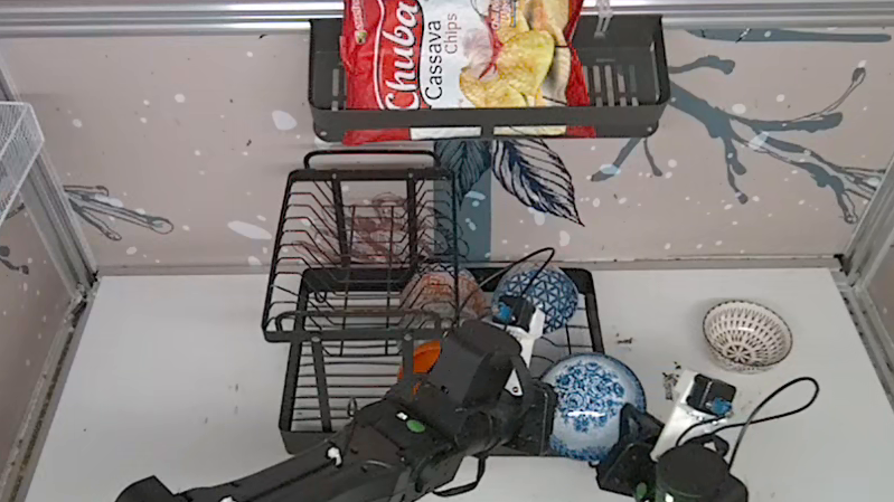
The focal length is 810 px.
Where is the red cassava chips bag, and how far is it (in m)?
(510, 79), 0.906 m
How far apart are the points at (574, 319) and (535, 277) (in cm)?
8.0
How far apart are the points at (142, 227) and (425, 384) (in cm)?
72.6
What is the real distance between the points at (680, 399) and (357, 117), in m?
0.47
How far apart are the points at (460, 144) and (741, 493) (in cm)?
67.5
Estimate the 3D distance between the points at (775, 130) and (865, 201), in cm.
21.5
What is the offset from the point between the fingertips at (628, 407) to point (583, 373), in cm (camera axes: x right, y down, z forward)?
-4.5, -3.5, 1.3
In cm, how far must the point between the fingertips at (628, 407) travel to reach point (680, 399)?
10.9
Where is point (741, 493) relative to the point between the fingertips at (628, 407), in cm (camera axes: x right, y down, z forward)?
3.4, 4.8, -22.3
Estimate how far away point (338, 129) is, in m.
0.95
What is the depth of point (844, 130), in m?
1.12
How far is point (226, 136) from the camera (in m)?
1.12
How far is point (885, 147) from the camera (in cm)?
114.5
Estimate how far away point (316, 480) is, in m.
0.57
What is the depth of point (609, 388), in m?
0.87
